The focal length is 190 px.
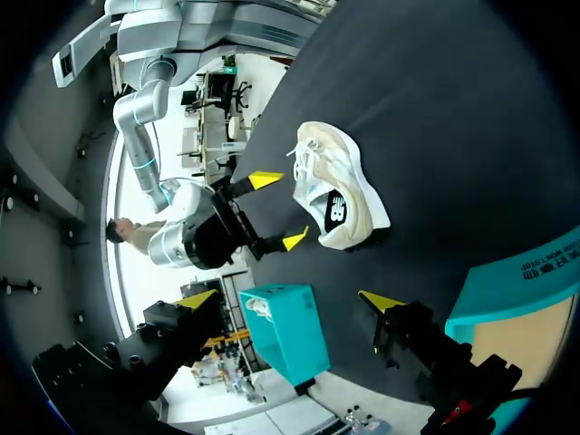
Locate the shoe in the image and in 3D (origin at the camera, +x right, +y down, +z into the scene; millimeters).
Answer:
[340,186], at (82, -57, 292)

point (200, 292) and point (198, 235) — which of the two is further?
point (200, 292)

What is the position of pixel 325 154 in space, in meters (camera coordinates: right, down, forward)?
(0.065, -0.119, 0.318)

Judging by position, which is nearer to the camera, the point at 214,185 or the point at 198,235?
the point at 198,235

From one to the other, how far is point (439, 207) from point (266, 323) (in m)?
0.811

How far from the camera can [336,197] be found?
327 millimetres

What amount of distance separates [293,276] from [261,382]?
269.6 centimetres

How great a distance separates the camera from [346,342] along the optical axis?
41.1 centimetres

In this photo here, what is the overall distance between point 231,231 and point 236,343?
2874mm

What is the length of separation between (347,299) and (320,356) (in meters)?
0.242

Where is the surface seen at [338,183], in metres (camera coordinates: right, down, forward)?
(0.079, -0.062, 0.294)

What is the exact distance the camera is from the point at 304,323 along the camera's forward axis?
19.13 inches

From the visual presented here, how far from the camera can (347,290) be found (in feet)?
1.321

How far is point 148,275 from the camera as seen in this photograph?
2460 millimetres

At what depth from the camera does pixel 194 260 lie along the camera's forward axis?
23.9cm

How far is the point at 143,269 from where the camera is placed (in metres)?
2.444

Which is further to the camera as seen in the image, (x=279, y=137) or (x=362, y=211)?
(x=279, y=137)

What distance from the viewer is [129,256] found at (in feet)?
7.774
